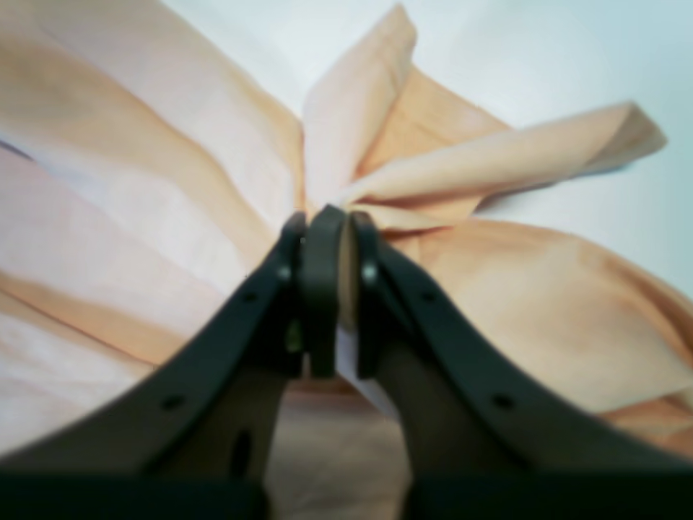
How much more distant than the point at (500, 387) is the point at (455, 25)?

roughly 17.0 cm

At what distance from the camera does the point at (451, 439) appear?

roughly 6.3 cm

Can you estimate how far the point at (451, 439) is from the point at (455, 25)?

roughly 23.7 cm

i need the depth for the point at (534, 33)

roughly 22.6 cm

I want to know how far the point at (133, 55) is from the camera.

roughly 18.1 cm

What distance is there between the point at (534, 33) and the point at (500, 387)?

roughly 23.9 cm

